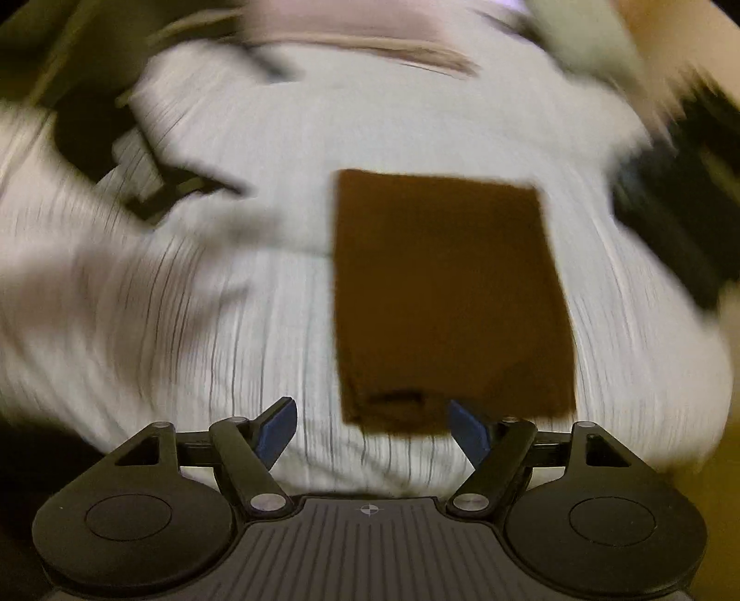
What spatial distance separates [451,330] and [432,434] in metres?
0.094

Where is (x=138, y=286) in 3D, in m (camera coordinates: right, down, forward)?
(-0.214, -0.029, 0.273)

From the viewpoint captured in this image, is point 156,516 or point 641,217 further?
point 641,217

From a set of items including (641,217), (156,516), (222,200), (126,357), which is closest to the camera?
(156,516)

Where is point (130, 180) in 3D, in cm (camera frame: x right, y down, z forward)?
(-14.1, -8.3, 16.0)

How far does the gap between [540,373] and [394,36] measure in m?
0.582

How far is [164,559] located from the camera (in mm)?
37

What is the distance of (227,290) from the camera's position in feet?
0.944

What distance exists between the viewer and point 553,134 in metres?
0.478

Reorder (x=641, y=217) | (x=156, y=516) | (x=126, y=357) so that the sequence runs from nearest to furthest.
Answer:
1. (x=156, y=516)
2. (x=126, y=357)
3. (x=641, y=217)

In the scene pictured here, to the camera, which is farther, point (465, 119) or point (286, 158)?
point (465, 119)

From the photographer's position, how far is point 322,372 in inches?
10.87

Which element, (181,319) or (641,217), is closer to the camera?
(181,319)

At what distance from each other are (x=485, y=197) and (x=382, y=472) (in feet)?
1.022

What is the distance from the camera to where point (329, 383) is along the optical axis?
0.273m

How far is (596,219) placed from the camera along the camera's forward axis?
1.370 feet

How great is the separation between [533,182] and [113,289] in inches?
20.99

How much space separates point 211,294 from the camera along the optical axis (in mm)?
284

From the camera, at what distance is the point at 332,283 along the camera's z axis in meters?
0.305

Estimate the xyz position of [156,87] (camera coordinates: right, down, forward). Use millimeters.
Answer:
(-331, -368, 376)

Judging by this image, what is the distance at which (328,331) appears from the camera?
11.39 inches

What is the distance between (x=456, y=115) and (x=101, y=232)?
0.503m

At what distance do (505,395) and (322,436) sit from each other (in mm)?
165
